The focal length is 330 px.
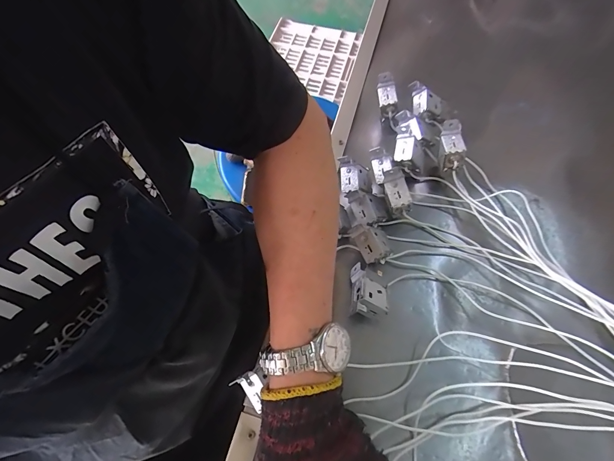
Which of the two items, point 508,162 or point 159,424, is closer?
point 159,424

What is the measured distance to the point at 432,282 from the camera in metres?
0.379

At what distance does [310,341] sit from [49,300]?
0.177 meters

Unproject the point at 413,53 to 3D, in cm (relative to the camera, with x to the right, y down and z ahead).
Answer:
(28.2, -46.7, 85.8)

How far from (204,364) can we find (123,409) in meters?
0.081

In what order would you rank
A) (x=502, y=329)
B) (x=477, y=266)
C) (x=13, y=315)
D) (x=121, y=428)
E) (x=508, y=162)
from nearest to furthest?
(x=13, y=315) → (x=121, y=428) → (x=502, y=329) → (x=477, y=266) → (x=508, y=162)

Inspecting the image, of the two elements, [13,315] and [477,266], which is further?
[477,266]

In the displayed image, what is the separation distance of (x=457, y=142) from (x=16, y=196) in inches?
16.01

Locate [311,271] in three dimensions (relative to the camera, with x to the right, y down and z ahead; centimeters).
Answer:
(0.4, 3.2, 25.6)

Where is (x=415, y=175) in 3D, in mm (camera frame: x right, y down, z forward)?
(141, -71, 420)

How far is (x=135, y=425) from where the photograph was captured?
31.8cm

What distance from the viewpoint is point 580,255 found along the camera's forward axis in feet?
1.275

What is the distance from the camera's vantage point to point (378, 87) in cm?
44.0

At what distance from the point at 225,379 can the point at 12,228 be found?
30.3cm

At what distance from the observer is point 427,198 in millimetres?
415

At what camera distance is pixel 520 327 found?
0.336m

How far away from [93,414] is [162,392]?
0.076m

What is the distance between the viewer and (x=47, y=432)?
0.779ft

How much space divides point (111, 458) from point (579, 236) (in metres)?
0.574

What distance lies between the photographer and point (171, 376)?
330 mm

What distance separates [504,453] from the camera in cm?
30.7

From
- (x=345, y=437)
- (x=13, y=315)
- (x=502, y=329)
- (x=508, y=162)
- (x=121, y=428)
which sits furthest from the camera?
(x=508, y=162)

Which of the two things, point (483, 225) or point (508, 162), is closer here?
point (483, 225)
